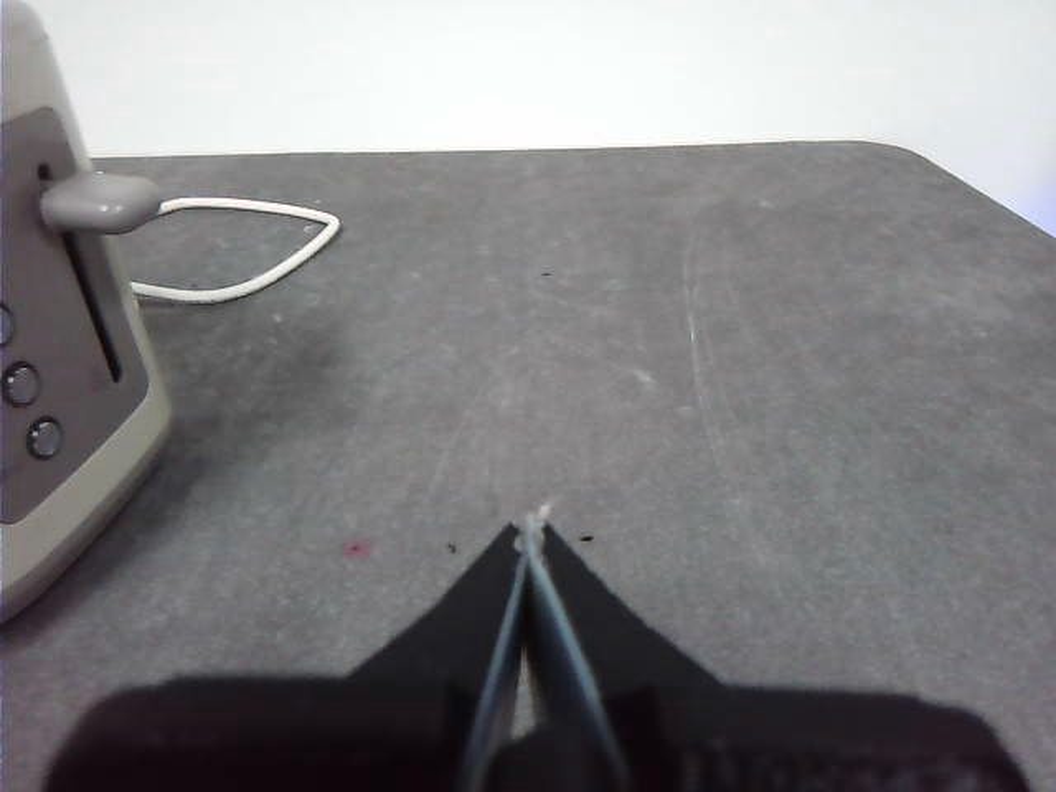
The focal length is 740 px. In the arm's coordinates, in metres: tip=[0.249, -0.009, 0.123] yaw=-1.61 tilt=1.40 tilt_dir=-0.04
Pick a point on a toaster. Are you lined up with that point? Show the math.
Toaster: pixel (58, 398)
Spot straight below the gripper: below the image
Error right in the image: about -0.155 m
Error up in the image: about 0.107 m
Image right, in the arm's axes = (cos(yaw), sin(yaw)) = (cos(-1.61), sin(-1.61)) = (-0.039, -0.999)
Image up, in the arm's axes = (-sin(yaw), cos(yaw)) = (0.999, -0.039)
Move = error right * image right + error up * image up = -0.155 * (-0.039, -0.999) + 0.107 * (0.999, -0.039) = (0.113, 0.151) m
Target = tip + move = (0.249, -0.009) + (0.113, 0.151) = (0.362, 0.142) m
Length of the move = sqrt(0.113^2 + 0.151^2) = 0.189 m
Lined up (within 0.02 m)? 0.189 >= 0.02, so no
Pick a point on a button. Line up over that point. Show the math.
Button: pixel (20, 385)
Spot straight below the gripper: below the image
Error right in the image: about -0.157 m
Error up in the image: about 0.095 m
Image right, in the arm's axes = (cos(yaw), sin(yaw)) = (cos(-1.61), sin(-1.61)) = (-0.039, -0.999)
Image up, in the arm's axes = (-sin(yaw), cos(yaw)) = (0.999, -0.039)
Move = error right * image right + error up * image up = -0.157 * (-0.039, -0.999) + 0.095 * (0.999, -0.039) = (0.101, 0.153) m
Target = tip + move = (0.249, -0.009) + (0.101, 0.153) = (0.350, 0.144) m
Length of the move = sqrt(0.101^2 + 0.153^2) = 0.183 m
Already lined up (within 0.02 m)? 0.183 >= 0.02, so no
